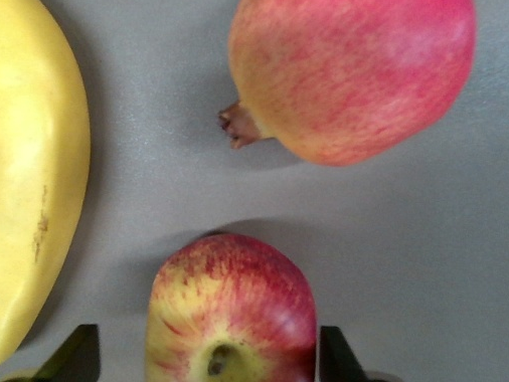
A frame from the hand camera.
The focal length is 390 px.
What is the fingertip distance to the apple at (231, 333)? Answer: 0.040 m
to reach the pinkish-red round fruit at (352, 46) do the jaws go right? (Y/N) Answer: Y
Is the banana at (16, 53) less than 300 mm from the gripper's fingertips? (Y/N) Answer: Y
